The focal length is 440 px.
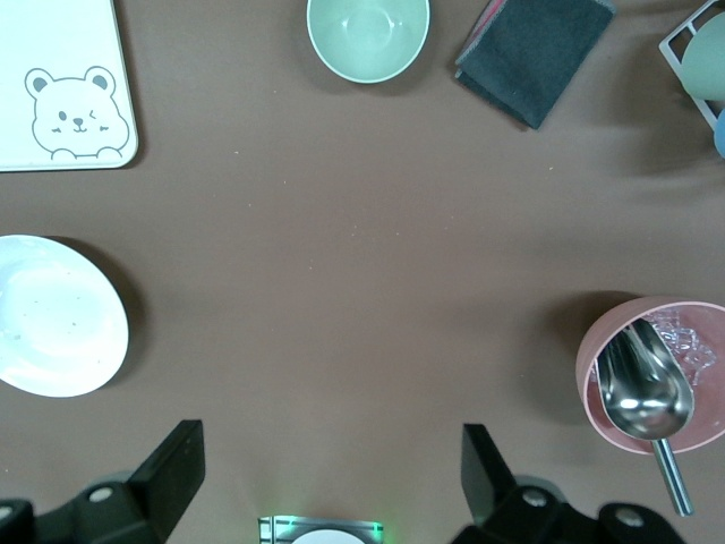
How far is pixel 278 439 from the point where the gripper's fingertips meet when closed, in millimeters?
524

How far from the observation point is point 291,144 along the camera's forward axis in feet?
1.691

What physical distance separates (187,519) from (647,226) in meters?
0.791

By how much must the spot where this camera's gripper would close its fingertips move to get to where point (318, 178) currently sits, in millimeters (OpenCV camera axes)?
(-45, -174, 363)

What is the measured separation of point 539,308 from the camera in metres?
0.569

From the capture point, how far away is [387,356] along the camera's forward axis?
596 mm

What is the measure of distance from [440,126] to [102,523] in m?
0.489

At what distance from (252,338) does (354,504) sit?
31.4 cm

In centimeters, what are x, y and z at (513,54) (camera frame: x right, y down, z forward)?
(15.6, -23.1, 45.9)

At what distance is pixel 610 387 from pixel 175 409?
589 mm

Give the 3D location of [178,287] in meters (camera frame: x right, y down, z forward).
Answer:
(-0.245, 0.018, 0.574)

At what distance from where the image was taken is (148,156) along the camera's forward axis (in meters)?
0.524

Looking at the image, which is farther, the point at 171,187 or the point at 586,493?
the point at 586,493

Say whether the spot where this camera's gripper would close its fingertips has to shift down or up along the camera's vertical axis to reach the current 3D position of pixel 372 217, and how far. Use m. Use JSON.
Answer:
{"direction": "up", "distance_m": 0.129}

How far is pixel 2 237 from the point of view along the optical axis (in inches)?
20.47

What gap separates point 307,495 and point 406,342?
0.984 ft

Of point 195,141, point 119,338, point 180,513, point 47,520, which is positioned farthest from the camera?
point 119,338

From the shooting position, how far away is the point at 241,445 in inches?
25.47

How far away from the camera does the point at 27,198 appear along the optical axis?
1.779 feet

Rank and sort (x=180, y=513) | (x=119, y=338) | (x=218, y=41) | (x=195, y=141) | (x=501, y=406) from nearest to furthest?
(x=180, y=513) < (x=218, y=41) < (x=195, y=141) < (x=119, y=338) < (x=501, y=406)

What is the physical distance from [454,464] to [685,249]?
424mm

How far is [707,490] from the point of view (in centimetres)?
64.6

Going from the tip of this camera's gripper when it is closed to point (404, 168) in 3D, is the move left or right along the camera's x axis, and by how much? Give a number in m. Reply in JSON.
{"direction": "right", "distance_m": 0.058}

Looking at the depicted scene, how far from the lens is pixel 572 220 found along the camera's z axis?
0.534m

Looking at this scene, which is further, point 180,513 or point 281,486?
point 281,486

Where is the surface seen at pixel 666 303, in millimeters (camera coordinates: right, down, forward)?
(329, 32, 475)

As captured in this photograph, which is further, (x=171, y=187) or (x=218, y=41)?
(x=171, y=187)
